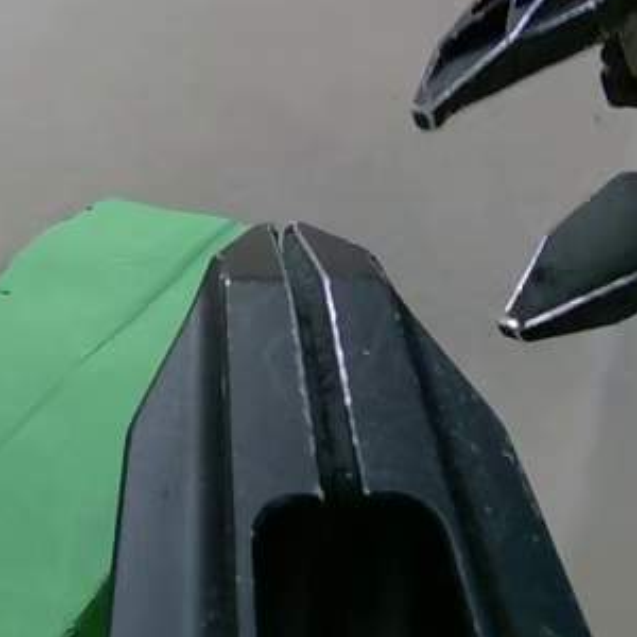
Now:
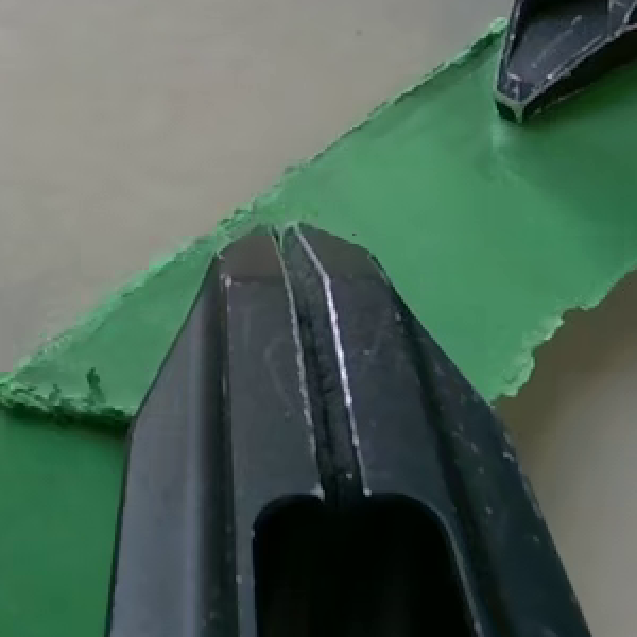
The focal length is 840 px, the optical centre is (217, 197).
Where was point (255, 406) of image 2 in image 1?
on the gripper
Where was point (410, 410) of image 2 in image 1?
on the gripper
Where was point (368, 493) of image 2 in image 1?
on the gripper
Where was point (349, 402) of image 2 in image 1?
on the gripper
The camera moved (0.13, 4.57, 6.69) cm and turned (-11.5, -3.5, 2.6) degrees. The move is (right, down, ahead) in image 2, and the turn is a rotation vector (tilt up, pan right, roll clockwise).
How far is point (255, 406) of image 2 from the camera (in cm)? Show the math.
In image 1: it moves with the camera, so can't triangulate
Depth by eye: about 6.4 cm
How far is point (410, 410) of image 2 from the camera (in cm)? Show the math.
In image 1: it moves with the camera, so can't triangulate
Depth by eye: about 6.5 cm
